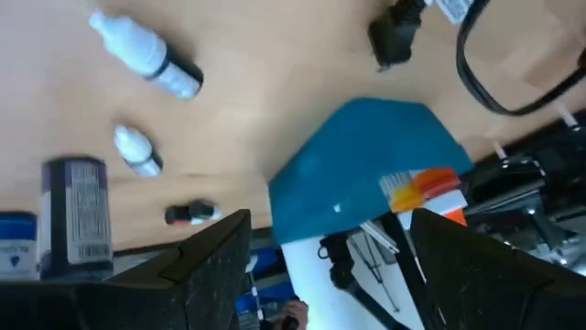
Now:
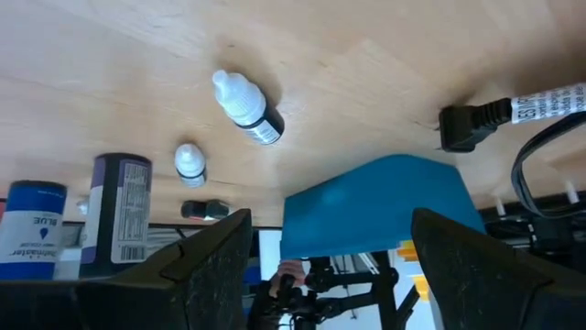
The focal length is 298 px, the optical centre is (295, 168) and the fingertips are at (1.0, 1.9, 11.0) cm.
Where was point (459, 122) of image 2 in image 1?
[384, 29]
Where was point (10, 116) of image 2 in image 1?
out of view
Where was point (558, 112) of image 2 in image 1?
out of view
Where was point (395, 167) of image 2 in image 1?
[356, 113]
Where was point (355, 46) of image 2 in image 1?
out of view
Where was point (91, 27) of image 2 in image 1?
out of view
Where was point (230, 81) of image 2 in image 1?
[110, 21]
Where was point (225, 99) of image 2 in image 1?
[114, 45]
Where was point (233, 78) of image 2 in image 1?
[115, 19]
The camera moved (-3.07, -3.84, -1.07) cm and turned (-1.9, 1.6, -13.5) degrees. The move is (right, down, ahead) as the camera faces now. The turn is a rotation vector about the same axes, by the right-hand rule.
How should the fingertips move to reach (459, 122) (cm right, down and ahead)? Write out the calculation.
Match in image 1: (384, 29)
Lens distortion: small
With the camera's turn undone = (384, 29) rotated by (1.9, -1.6, 13.5) degrees = (408, 42)
Parallax in y = 42 - 122 = -80 px
Pixels from centre = 42 - 168 = -126 px
Depth = (focal length * move down - pixels from centre * move ahead) / parallax = (298 * (-3.84) - (-126) * (-1.07)) / (-80) = (-1144.32 - 134.82) / (-80) = -1279.14 / (-80) = 16.0 cm
Right of the camera = (x - centre x) * depth / focal length = (459 - 295) * 16.0 / 298 = 8.8 cm
Down from the camera = (y - centre y) * depth / focal length = (122 - 168) * 16.0 / 298 = -2.5 cm
From the fingertips = (right, down, depth) - fingertips = (8.8, -2.5, 16.0) - (1.0, 1.9, 11.0) = (7.8, -4.4, 5.0) cm
Is that point where the fingertips would close? no
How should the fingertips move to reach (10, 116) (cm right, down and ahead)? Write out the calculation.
Match in image 1: out of view, so can't triangulate
Estimated depth: about 14.9 cm
Right of the camera: about -14.5 cm
Down from the camera: about -2.6 cm
From the fingertips = (right, down, depth) - fingertips = (-14.5, -2.6, 14.9) - (1.0, 1.9, 11.0) = (-15.5, -4.5, 3.9) cm
Is that point where the fingertips would close? no
